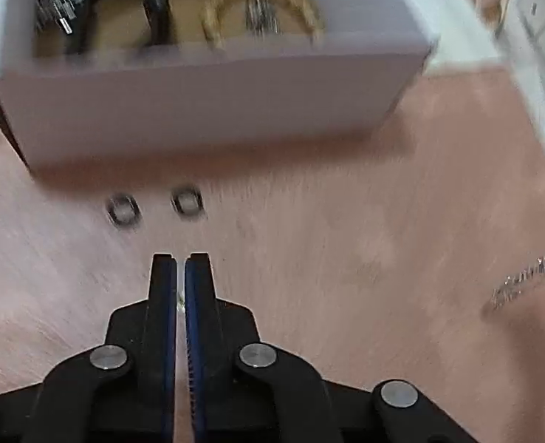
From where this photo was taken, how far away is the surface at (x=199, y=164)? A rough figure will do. Somewhere near 21 centimeters.
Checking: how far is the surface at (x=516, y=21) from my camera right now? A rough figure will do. The depth is 71 centimeters.
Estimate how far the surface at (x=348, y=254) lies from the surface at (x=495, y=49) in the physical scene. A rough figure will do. Somewhere around 22 centimeters.
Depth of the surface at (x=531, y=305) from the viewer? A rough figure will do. Its depth is about 23 centimeters.
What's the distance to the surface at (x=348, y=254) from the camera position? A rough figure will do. Maybe 21 centimeters.
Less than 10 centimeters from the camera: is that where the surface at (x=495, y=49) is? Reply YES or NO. NO
